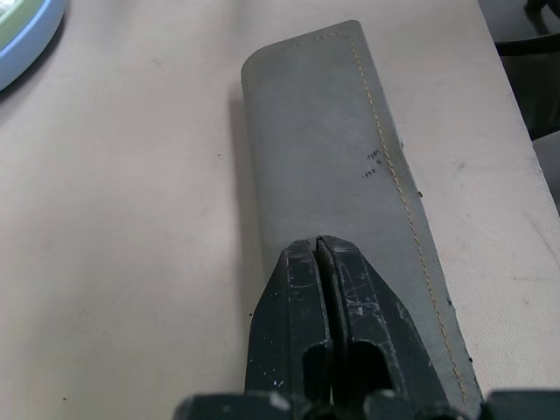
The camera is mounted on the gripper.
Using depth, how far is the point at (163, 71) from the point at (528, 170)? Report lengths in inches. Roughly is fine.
7 inches
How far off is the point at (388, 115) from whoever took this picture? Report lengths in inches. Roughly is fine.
5 inches
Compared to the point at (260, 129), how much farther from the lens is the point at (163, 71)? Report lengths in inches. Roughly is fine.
2 inches
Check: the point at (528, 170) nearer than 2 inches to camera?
no
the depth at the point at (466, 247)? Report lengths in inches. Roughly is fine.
5 inches
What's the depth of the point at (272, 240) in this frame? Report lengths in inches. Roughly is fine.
4 inches
